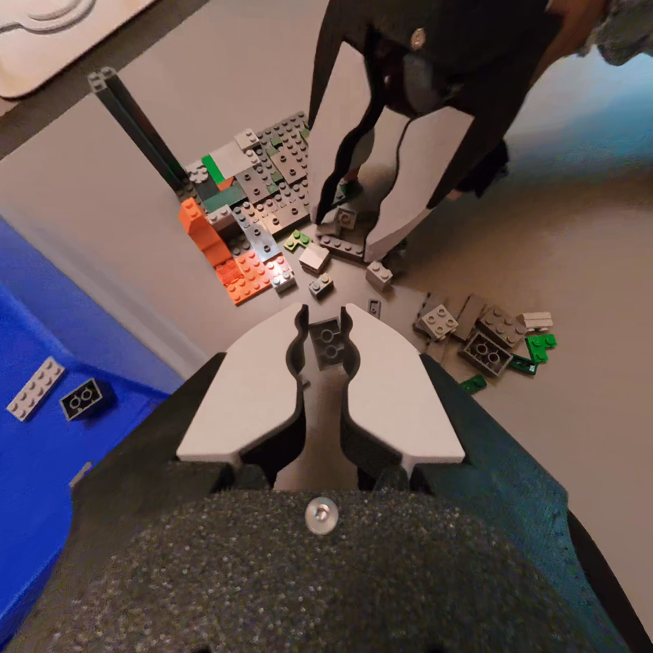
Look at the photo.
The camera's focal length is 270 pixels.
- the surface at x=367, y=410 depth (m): 0.074
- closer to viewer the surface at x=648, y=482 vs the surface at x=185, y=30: surface at x=648, y=482
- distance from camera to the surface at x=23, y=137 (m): 0.255
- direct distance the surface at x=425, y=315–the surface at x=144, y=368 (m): 0.158
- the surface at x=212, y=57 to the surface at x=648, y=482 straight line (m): 0.464
